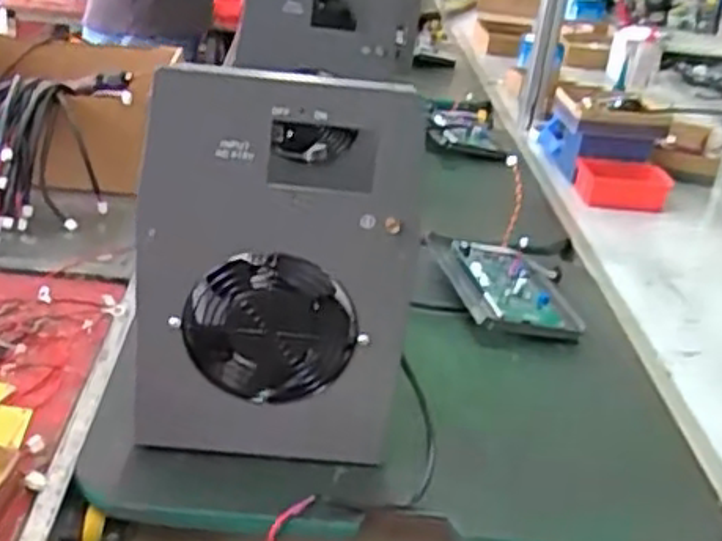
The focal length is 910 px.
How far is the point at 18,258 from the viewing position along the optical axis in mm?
1203

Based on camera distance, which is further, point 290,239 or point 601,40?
point 601,40

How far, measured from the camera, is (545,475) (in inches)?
37.49

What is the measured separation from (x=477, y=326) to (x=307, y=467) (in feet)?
1.10

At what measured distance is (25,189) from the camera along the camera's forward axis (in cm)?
124.0

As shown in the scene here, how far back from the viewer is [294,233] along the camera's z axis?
29.48 inches

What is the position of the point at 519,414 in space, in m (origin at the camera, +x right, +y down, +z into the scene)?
(0.176, 0.160, 1.017)

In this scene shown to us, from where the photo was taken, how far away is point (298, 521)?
79.6cm

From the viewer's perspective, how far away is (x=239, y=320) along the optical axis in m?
0.79

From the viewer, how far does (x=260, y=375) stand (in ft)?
2.69

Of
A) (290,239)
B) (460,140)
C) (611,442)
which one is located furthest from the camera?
(460,140)

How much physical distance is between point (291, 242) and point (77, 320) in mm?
425

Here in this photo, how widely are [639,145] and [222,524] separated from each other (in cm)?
112.8

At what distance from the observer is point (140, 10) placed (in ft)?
6.17

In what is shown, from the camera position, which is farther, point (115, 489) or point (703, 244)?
point (703, 244)

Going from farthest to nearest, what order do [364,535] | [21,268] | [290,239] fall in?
[21,268]
[364,535]
[290,239]

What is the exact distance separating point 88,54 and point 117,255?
21.50 inches

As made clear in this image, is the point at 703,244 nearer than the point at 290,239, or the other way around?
the point at 290,239

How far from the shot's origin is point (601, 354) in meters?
1.10

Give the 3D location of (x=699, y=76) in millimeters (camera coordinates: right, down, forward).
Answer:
(946, -544, 2585)

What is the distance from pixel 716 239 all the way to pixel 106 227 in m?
0.99

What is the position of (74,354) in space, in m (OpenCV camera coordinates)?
(-0.318, 0.093, 0.993)

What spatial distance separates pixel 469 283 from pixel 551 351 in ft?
0.48
